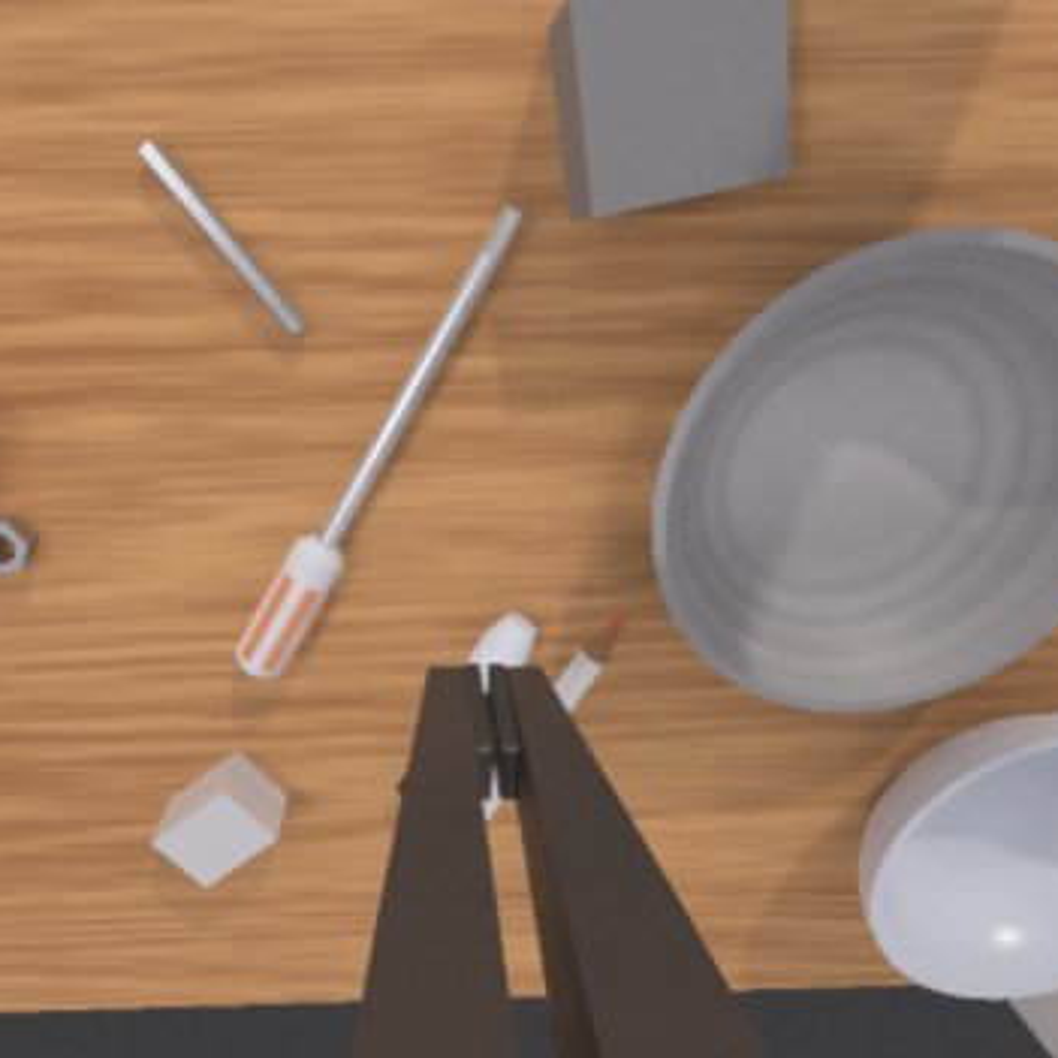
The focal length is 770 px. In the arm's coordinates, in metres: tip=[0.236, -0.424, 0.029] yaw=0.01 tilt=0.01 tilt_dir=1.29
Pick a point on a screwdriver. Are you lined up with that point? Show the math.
Screwdriver: pixel (318, 553)
Where the gripper would land: (454, 510)
Error right in the picture ≈ -0.033 m
Error up in the picture ≈ -0.007 m
Picture right, in the arm's axes = (cos(yaw), sin(yaw)) = (cos(0.01), sin(0.01)) = (1.000, 0.010)
Picture up, in the arm's axes = (-sin(yaw), cos(yaw)) = (-0.010, 1.000)
Move = error right × picture right + error up × picture up = -0.033 × (1.000, 0.010) + (-0.007) × (-0.010, 1.000) = (-0.033, -0.007) m
Goal = tip + move = (0.236, -0.424) + (-0.033, -0.007) = (0.203, -0.431) m
Distance to move = √((-0.033)² + (-0.007)²) = 0.034 m
Lined up (within 0.02 m)? 0.034 ≥ 0.02, so no
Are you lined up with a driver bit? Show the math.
Driver bit: pixel (221, 236)
Where the gripper would land: (454, 510)
Error right in the picture ≈ -0.050 m
Error up in the picture ≈ 0.063 m
Picture right, in the arm's axes = (cos(yaw), sin(yaw)) = (cos(0.01), sin(0.01)) = (1.000, 0.010)
Picture up, in the arm's axes = (-sin(yaw), cos(yaw)) = (-0.010, 1.000)
Move = error right × picture right + error up × picture up = -0.050 × (1.000, 0.010) + 0.063 × (-0.010, 1.000) = (-0.051, 0.062) m
Goal = tip + move = (0.236, -0.424) + (-0.051, 0.062) = (0.185, -0.362) m
Distance to move = √((-0.051)² + 0.062²) = 0.080 m
Lined up (within 0.02 m)? 0.080 ≥ 0.02, so no
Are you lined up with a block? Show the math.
Block: pixel (667, 97)
Where the gripper would land: (454, 510)
Error right in the picture ≈ 0.036 m
Error up in the picture ≈ 0.085 m
Picture right, in the arm's axes = (cos(yaw), sin(yaw)) = (cos(0.01), sin(0.01)) = (1.000, 0.010)
Picture up, in the arm's axes = (-sin(yaw), cos(yaw)) = (-0.010, 1.000)
Move = error right × picture right + error up × picture up = 0.036 × (1.000, 0.010) + 0.085 × (-0.010, 1.000) = (0.035, 0.085) m
Goal = tip + move = (0.236, -0.424) + (0.035, 0.085) = (0.271, -0.339) m
Distance to move = √(0.035² + 0.085²) = 0.092 m
Lined up (within 0.02 m)? 0.092 ≥ 0.02, so no
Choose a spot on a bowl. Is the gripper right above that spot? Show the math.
Bowl: pixel (908, 468)
Where the gripper would land: (454, 510)
Error right in the picture ≈ 0.109 m
Error up in the picture ≈ 0.011 m
Picture right, in the arm's axes = (cos(yaw), sin(yaw)) = (cos(0.01), sin(0.01)) = (1.000, 0.010)
Picture up, in the arm's axes = (-sin(yaw), cos(yaw)) = (-0.010, 1.000)
Move = error right × picture right + error up × picture up = 0.109 × (1.000, 0.010) + 0.011 × (-0.010, 1.000) = (0.109, 0.012) m
Goal = tip + move = (0.236, -0.424) + (0.109, 0.012) = (0.345, -0.412) m
Distance to move = √(0.109² + 0.012²) = 0.110 m
Lined up (within 0.02 m)? 0.110 ≥ 0.02, so no
